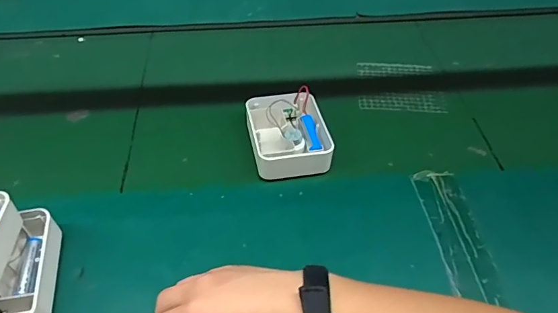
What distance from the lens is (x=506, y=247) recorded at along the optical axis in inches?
19.37

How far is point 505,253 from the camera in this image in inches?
19.34

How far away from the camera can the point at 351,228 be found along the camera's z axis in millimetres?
516

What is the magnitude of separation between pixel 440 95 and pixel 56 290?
0.602 m

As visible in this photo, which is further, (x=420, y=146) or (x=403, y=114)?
(x=403, y=114)

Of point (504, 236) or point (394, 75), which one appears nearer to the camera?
point (504, 236)

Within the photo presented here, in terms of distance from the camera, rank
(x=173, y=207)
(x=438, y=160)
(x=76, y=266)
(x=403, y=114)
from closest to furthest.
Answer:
(x=76, y=266), (x=173, y=207), (x=438, y=160), (x=403, y=114)

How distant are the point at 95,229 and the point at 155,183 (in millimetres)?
97

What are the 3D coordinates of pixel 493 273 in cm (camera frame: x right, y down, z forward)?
(23.4, 12.8, 48.2)

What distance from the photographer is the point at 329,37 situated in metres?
0.688

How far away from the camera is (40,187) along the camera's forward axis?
0.552 m

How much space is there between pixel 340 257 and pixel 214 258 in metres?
0.142

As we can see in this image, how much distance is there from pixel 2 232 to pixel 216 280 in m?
0.225

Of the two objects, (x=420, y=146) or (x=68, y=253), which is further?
(x=420, y=146)

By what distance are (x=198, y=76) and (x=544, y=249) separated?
21.71 inches

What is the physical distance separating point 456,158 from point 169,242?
15.70 inches

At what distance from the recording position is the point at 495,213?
1.684ft

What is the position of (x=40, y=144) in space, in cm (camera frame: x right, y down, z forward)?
(-34.2, -1.8, 60.6)

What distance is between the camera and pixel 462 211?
52.8 cm

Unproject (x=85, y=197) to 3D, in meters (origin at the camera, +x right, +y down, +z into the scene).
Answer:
(-0.246, 0.052, 0.539)

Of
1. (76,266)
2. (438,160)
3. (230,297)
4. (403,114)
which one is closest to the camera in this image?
(230,297)

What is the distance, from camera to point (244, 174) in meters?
0.563

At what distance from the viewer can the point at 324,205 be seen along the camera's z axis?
0.537 metres
